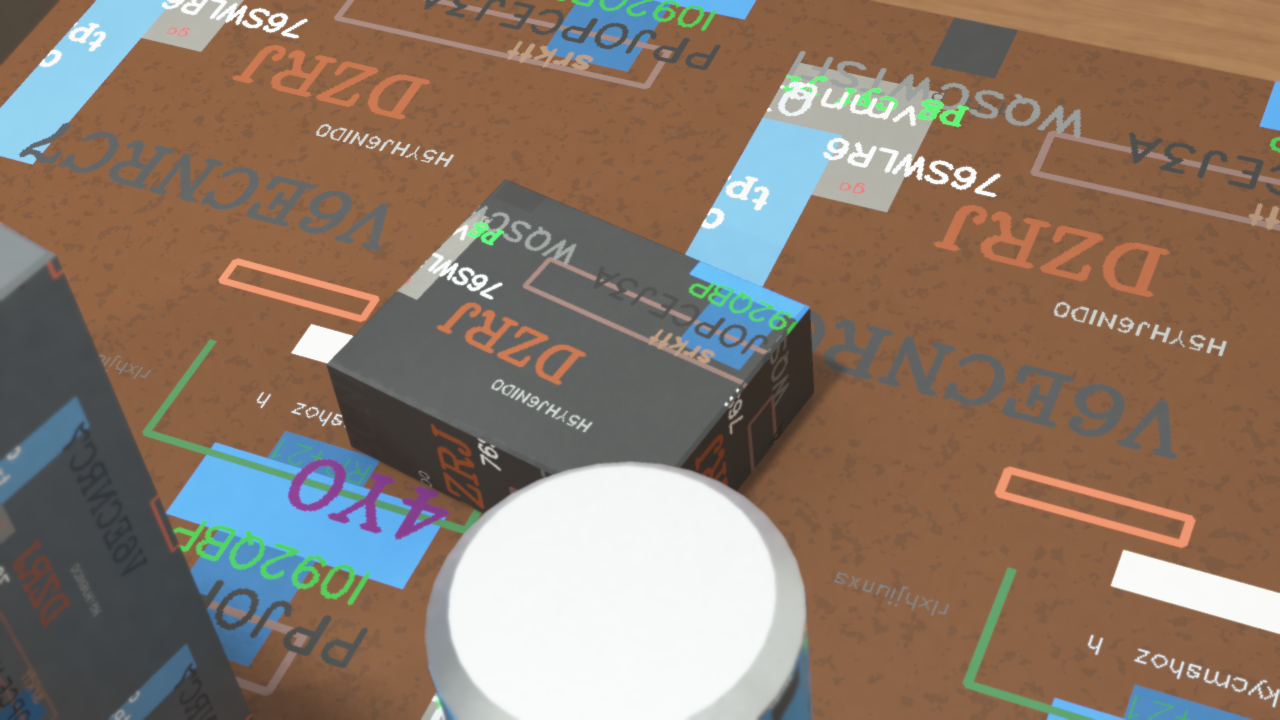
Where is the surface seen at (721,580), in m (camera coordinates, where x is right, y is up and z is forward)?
(0.011, -0.030, 0.294)

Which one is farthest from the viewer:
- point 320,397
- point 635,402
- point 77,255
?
point 77,255

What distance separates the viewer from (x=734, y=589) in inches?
11.52

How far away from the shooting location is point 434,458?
470 millimetres

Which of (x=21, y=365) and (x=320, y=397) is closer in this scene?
(x=21, y=365)

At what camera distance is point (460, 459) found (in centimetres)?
46.3

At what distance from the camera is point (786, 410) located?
1.571 ft

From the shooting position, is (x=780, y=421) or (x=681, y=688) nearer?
(x=681, y=688)

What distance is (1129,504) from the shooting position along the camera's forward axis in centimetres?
46.1

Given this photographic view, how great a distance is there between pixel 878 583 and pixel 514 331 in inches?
3.78

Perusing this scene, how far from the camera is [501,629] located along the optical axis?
0.957ft

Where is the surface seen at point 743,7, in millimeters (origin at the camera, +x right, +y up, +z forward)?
(28, 96, 583)

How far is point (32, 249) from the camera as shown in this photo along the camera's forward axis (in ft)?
0.952

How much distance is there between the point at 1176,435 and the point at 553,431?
5.45 inches

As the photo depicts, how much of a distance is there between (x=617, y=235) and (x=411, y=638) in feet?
0.337

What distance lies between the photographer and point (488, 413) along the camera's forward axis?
0.455 m

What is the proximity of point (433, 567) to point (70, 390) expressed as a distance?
0.565 feet
